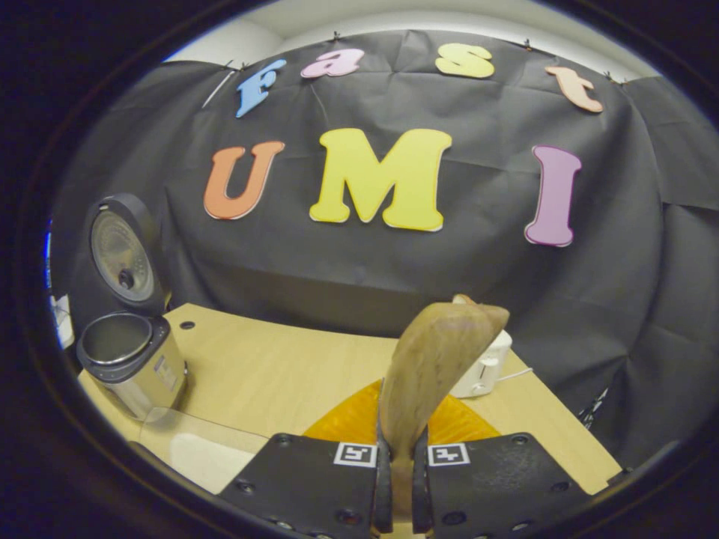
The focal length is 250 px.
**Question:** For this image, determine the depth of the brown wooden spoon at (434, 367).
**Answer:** 72 millimeters.

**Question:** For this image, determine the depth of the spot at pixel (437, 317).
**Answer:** 77 millimeters.

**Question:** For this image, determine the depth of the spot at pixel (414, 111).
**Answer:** 561 millimeters.

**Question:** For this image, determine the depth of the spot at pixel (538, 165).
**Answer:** 462 millimeters.

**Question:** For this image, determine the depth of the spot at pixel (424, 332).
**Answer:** 77 millimeters.

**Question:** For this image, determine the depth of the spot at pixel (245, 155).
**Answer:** 748 millimeters.

